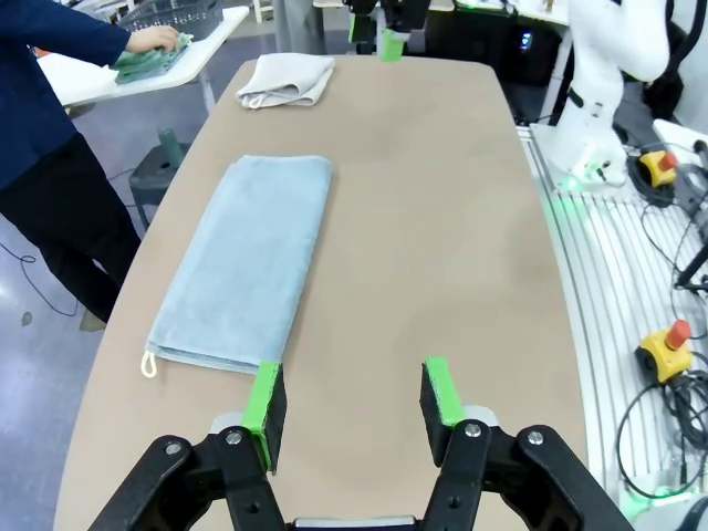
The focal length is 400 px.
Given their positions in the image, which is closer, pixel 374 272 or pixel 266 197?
pixel 374 272

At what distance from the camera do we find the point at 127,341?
0.45 m

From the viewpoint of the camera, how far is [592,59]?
1.961 ft

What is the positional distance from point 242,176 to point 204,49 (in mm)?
648

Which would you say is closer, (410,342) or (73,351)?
(410,342)

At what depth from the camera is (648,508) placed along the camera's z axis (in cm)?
39.3

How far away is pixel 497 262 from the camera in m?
0.51

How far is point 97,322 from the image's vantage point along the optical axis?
1.49 meters

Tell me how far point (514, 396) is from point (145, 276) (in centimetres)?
49.8

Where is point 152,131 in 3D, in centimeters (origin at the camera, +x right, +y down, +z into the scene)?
(-129.9, -91.8, 226.6)

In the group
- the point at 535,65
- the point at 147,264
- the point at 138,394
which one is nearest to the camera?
the point at 138,394

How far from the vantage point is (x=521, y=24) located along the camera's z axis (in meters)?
1.77

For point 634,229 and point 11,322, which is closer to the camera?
point 634,229

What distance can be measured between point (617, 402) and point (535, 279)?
0.27 meters

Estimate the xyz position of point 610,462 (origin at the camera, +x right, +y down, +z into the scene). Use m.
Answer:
(0.384, 0.283, 0.463)

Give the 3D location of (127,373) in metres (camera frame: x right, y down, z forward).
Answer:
(-0.275, 0.123, 0.428)

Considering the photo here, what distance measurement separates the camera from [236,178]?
2.010 ft

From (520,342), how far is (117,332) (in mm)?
506

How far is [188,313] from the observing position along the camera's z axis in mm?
473

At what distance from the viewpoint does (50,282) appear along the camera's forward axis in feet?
5.28

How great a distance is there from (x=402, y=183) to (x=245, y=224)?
0.789 ft

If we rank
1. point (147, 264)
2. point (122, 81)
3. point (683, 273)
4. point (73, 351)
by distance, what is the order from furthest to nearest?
1. point (73, 351)
2. point (122, 81)
3. point (683, 273)
4. point (147, 264)

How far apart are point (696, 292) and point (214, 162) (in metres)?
0.99
